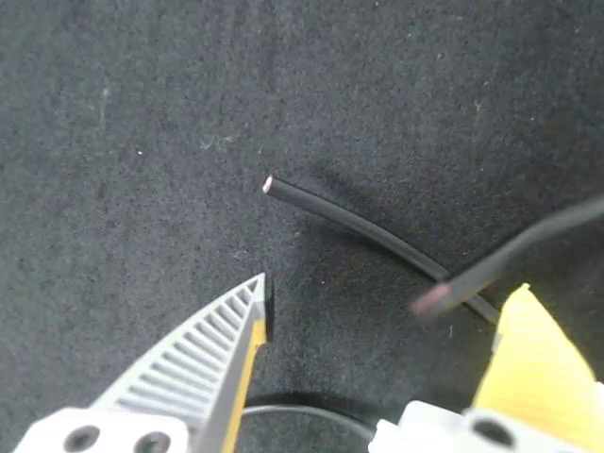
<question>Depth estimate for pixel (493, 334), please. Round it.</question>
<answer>About 14 cm.</answer>
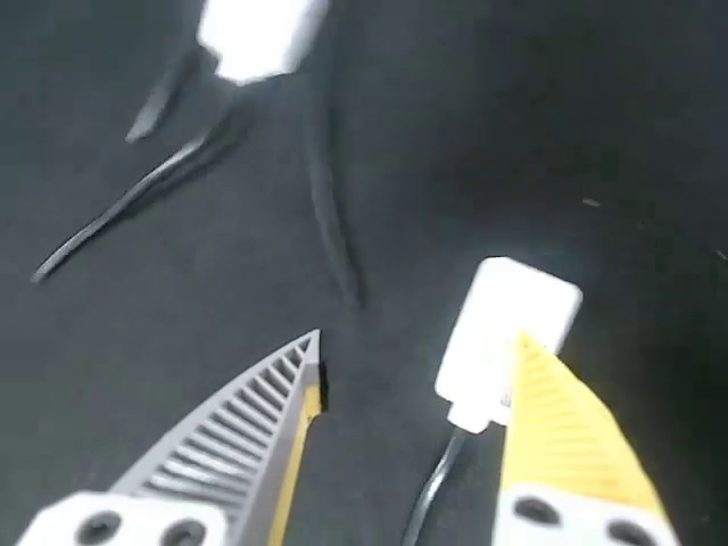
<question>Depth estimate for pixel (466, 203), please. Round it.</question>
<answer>About 19 cm.</answer>
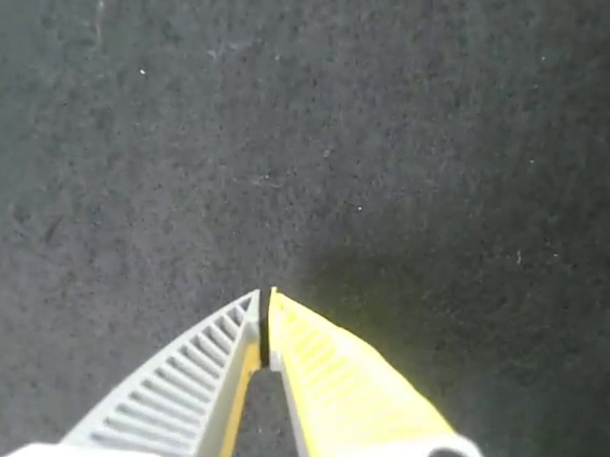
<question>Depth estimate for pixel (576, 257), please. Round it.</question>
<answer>About 14 cm.</answer>
